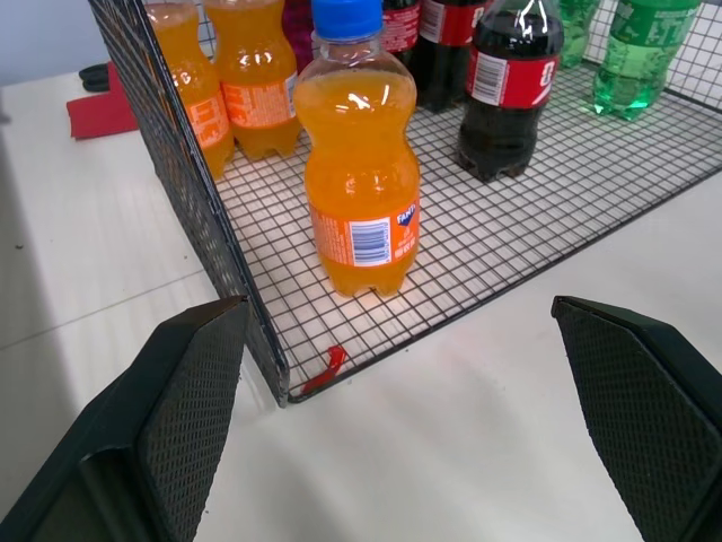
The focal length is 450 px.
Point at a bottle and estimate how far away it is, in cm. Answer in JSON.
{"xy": [354, 98], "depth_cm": 19.1}
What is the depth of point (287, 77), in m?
0.33
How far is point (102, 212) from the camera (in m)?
0.34
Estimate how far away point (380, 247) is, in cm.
23.7
